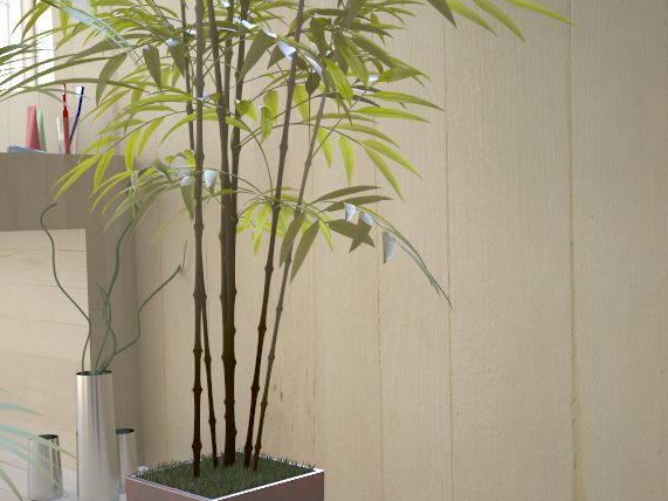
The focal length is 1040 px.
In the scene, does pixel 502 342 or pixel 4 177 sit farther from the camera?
pixel 4 177

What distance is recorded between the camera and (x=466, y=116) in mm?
1821

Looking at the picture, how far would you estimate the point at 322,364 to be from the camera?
6.97ft

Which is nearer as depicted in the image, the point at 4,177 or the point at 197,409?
the point at 197,409

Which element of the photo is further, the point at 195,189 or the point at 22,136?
the point at 22,136

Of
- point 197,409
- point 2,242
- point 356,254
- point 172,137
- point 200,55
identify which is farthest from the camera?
point 2,242

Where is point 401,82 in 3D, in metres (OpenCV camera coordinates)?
(0.13, -0.31, 1.93)

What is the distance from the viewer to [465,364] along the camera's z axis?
1848mm

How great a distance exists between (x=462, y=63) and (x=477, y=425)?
2.11ft

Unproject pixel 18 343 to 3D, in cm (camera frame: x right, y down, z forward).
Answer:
(-83, 25, 278)

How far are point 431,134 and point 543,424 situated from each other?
558 millimetres

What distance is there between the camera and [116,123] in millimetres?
1453

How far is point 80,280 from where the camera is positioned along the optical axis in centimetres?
254

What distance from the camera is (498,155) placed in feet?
5.81

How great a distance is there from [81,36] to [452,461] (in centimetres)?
154

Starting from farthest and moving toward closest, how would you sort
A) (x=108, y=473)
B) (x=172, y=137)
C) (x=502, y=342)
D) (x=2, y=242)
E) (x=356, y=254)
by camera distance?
1. (x=2, y=242)
2. (x=172, y=137)
3. (x=108, y=473)
4. (x=356, y=254)
5. (x=502, y=342)

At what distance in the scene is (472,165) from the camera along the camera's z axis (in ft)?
5.96

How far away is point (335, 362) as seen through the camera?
2095mm

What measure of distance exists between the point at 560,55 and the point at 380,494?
35.9 inches

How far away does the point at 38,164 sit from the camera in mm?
2425

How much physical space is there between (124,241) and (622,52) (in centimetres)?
141

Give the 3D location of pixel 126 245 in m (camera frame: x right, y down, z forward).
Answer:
(-0.51, -0.01, 2.59)

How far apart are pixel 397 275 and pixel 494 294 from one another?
0.23m
